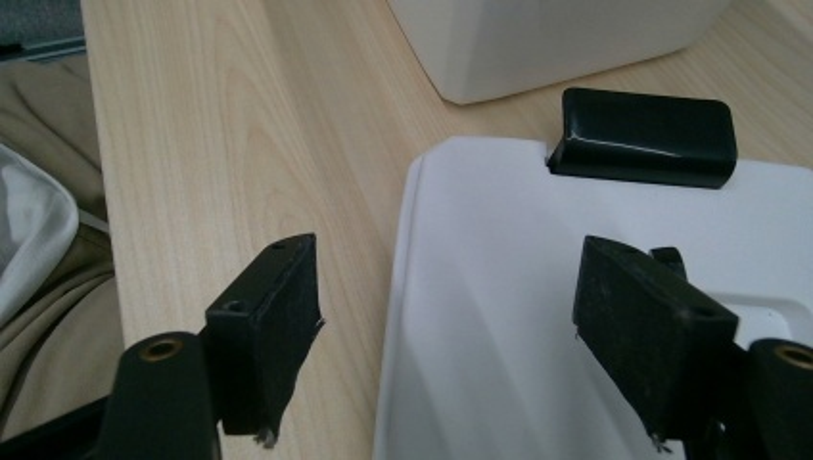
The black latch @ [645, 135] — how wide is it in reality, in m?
~0.034 m

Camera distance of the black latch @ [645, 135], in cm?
~15.9 cm

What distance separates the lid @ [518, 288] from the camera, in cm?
~14.7 cm

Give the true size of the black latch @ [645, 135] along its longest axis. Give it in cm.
~6.5 cm

